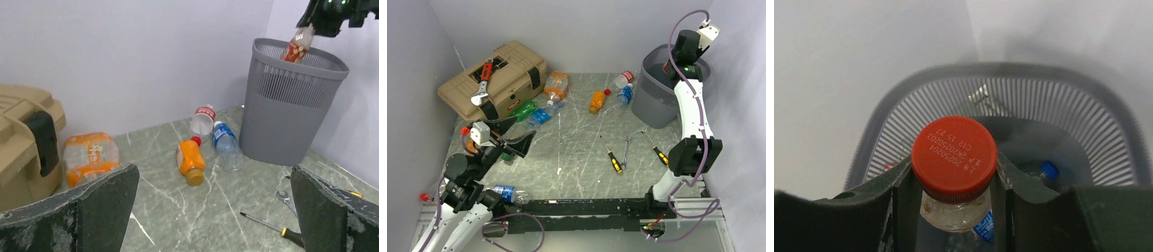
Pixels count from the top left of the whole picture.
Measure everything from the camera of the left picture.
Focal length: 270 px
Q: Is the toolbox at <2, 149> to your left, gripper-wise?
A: yes
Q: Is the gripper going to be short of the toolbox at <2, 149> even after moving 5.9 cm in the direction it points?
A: yes
